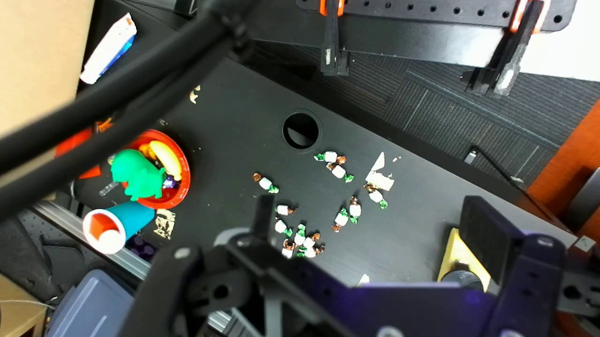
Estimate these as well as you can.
What depth would a depth sensor at the camera report for pixel 162,200? (Unit: cm) Answer in JSON.
Answer:
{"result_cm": 74.3}
Estimate the distance from the camera to the red bowl at 186,180. (Unit: cm) Answer in JSON.
Answer:
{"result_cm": 71.7}
Which is the closer of the two, the black table at 229,121 or pixel 213,303? Answer in JSON.
Answer:
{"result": "pixel 213,303"}
Which has the larger depth value, pixel 50,94 or pixel 380,102? Answer in JSON.
Answer:
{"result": "pixel 380,102"}
I want to know how far the green toy at 133,173 is from the camera. (Unit: cm) Answer in JSON.
Answer:
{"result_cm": 66.8}
